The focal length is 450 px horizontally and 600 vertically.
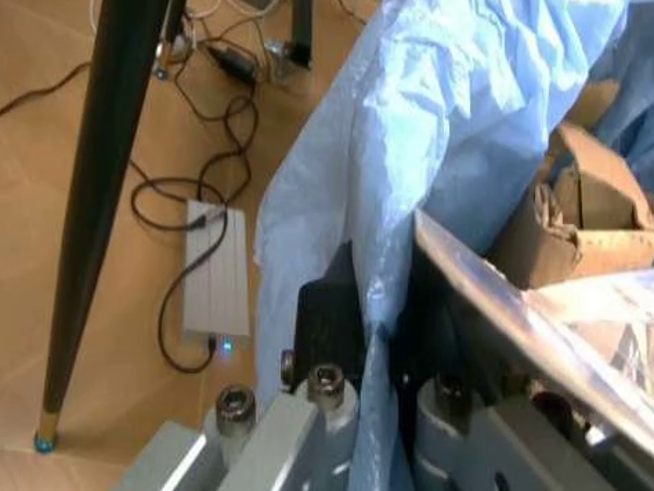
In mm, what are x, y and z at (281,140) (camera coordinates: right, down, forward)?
(-129, -218, 1265)

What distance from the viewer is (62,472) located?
26.93 inches

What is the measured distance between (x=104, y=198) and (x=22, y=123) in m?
0.677

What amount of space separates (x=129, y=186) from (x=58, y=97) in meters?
0.229

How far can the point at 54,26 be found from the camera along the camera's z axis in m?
1.086

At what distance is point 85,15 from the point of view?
45.11 inches

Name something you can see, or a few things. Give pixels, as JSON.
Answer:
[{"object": "light-blue bag", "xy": [470, 103]}]

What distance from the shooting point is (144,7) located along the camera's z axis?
0.336 metres

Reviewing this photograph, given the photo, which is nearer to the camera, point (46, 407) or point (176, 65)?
point (46, 407)

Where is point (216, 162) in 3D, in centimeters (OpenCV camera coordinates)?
(-27.5, -15.2, 111.7)

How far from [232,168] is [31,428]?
61.7 cm

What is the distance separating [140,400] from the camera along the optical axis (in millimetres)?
780

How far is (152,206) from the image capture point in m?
0.970

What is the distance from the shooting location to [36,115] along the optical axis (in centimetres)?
95.5

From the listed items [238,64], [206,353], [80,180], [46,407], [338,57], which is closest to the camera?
[80,180]

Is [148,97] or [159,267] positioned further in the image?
[148,97]

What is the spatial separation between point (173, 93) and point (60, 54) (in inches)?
10.13

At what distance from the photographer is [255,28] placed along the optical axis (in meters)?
1.425
